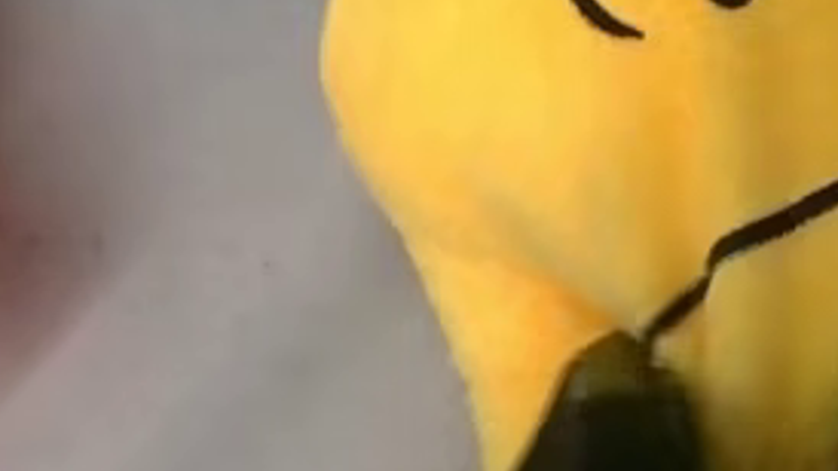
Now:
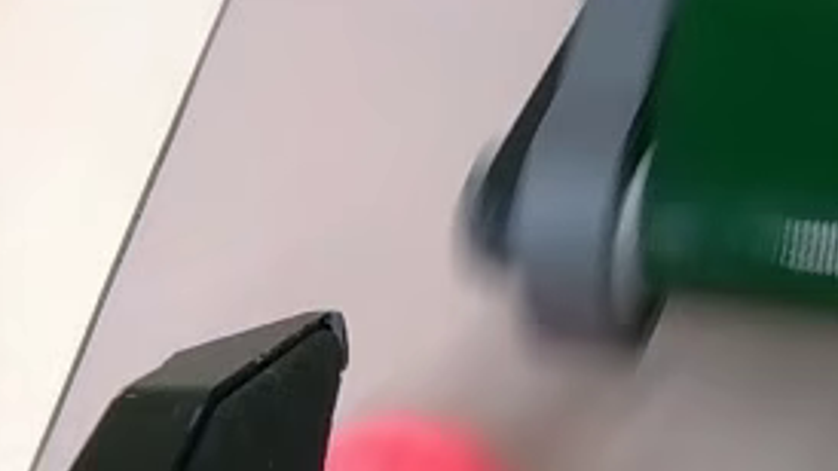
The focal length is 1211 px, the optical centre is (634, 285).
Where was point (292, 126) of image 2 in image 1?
out of view
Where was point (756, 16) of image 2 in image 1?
out of view
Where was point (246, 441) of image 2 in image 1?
on the gripper
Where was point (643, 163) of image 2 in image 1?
out of view
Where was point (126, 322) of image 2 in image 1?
out of view
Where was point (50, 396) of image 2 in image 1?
out of view
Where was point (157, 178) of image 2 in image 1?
out of view
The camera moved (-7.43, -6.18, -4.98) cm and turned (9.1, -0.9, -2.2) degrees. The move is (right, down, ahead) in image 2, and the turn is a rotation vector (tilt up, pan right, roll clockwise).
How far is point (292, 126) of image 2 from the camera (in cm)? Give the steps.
In image 1: out of view, so can't triangulate
Depth by eye ≈ 26.2 cm
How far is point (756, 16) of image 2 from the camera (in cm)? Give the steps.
In image 1: out of view, so can't triangulate
Depth by eye ≈ 16.7 cm
